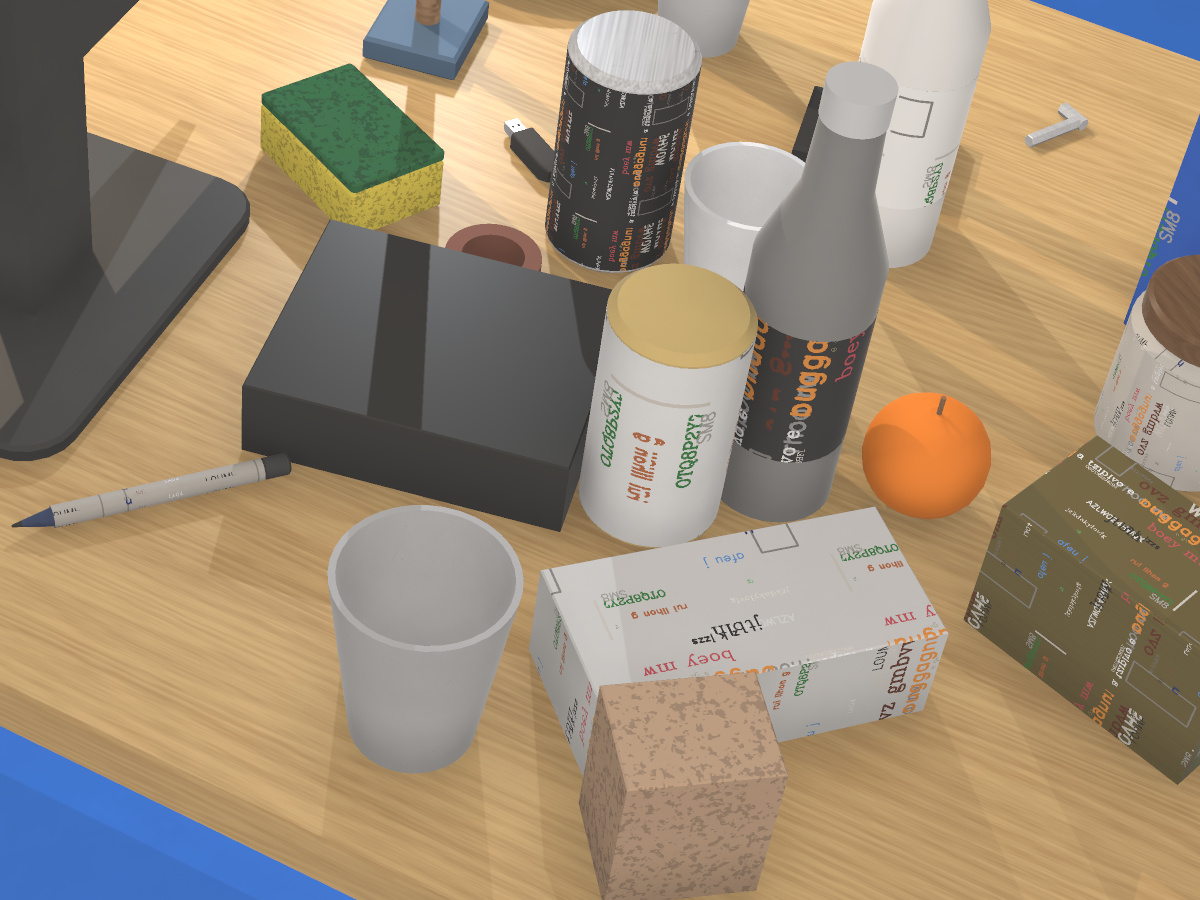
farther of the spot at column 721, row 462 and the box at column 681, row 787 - the spot at column 721, row 462
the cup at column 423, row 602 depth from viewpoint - 39.2 in
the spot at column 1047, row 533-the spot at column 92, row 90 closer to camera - the spot at column 1047, row 533
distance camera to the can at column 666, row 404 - 40.2 in
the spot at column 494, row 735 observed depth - 39.6 in
